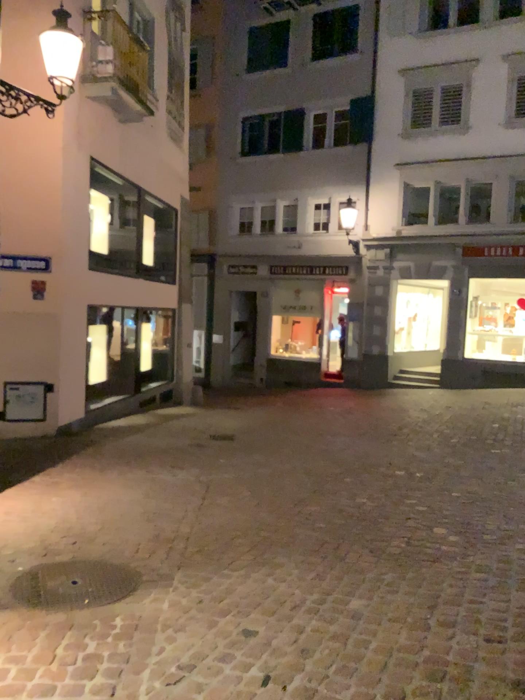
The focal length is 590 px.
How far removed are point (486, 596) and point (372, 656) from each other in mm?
792

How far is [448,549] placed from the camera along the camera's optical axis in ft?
11.4

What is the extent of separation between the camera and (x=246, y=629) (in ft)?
8.66

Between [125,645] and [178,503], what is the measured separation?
2.22 meters

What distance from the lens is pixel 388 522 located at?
13.3 feet

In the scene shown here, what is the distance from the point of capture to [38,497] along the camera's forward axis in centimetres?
475

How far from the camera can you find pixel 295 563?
340 centimetres

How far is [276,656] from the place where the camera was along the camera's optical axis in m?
2.41

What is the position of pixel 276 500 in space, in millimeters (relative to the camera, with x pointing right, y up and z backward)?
(121, -1294, -4789)

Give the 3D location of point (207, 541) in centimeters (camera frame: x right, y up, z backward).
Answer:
(-35, -131, -385)

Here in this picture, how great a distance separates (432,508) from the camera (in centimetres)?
429

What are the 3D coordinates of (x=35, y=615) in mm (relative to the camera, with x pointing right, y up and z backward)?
(-1077, -1301, -2789)

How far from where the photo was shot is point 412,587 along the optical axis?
296 centimetres

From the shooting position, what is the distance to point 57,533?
3.96m
